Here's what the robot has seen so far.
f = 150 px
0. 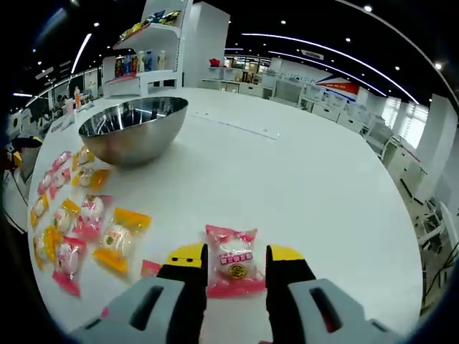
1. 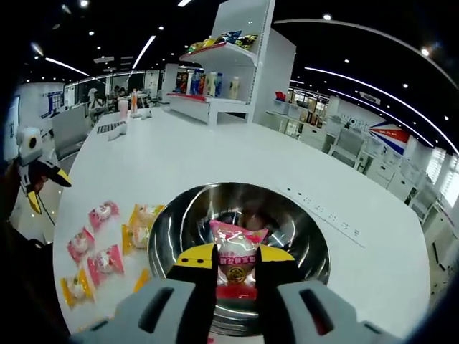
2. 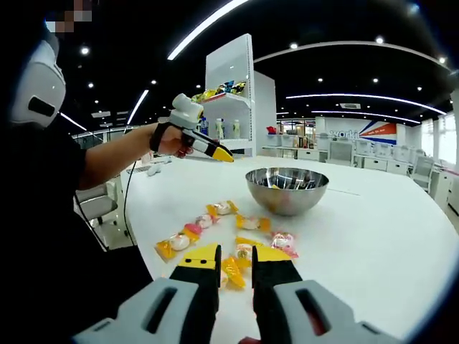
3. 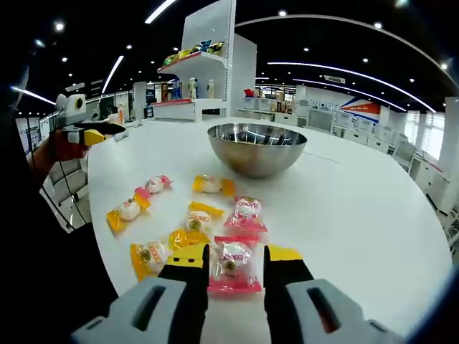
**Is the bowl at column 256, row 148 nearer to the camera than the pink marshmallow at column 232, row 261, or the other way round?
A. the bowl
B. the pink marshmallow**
B

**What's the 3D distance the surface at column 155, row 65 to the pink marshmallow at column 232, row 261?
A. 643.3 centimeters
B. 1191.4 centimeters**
A

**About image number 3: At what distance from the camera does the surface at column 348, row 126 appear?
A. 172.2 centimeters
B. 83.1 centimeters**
A

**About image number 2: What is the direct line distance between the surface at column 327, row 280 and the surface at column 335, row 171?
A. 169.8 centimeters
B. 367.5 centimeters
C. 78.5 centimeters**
C

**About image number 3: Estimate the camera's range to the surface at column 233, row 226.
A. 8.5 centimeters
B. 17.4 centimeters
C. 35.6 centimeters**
B

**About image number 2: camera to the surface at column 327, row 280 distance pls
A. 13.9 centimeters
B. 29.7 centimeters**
A

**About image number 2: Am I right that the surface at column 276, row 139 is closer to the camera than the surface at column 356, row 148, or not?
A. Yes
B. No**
B

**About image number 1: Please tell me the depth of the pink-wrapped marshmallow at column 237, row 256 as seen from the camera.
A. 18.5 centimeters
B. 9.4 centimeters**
B

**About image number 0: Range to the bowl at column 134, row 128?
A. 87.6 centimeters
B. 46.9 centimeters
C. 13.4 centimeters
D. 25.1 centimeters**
C

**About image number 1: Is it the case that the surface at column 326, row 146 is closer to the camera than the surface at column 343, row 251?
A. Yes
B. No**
B

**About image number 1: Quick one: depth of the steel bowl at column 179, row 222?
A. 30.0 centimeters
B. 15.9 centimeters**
B

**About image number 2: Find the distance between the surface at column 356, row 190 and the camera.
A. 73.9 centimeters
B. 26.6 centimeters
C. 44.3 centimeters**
C

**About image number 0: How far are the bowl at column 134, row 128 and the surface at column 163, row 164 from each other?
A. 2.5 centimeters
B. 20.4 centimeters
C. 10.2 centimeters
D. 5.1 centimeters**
C

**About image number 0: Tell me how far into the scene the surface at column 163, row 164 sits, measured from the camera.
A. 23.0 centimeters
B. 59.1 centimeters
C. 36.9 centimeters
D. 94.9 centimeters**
A

